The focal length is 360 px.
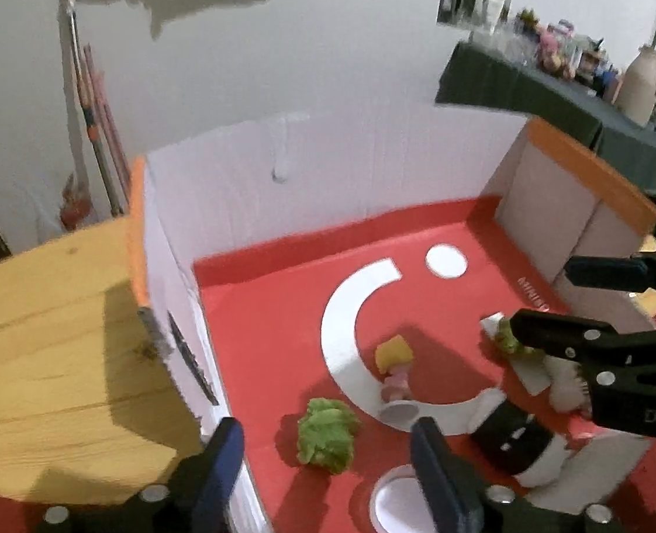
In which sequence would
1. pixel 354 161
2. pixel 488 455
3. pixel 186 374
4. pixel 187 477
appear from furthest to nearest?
1. pixel 354 161
2. pixel 488 455
3. pixel 186 374
4. pixel 187 477

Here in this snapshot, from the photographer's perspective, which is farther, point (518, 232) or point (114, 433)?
point (518, 232)

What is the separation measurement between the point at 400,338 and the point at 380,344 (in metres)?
0.012

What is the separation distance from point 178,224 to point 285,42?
1047 mm

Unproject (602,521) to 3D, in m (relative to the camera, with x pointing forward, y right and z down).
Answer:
(0.047, 0.064, 0.053)

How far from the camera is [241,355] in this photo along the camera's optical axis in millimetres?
205

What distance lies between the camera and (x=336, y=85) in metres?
1.131

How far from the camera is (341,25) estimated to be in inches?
38.26

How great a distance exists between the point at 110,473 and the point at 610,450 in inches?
11.08

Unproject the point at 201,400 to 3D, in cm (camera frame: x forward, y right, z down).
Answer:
(15.0, -5.9, 6.0)

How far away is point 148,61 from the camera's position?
2.879 feet

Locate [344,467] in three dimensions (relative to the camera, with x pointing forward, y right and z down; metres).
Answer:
(0.148, 0.008, 0.093)

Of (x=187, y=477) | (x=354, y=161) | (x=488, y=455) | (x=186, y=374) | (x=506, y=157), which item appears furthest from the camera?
(x=506, y=157)

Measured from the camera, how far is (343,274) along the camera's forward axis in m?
0.252

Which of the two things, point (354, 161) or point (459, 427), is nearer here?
point (459, 427)

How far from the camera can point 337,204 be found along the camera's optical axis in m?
0.241

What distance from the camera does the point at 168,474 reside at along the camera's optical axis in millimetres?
155

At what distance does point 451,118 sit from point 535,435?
0.206 meters

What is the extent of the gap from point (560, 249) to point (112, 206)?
124.5cm

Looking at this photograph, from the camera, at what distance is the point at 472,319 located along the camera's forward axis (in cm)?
23.0

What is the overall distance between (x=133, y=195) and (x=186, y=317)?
0.080m

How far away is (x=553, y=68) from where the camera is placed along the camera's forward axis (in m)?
0.928

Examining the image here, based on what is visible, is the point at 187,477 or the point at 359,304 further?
the point at 359,304
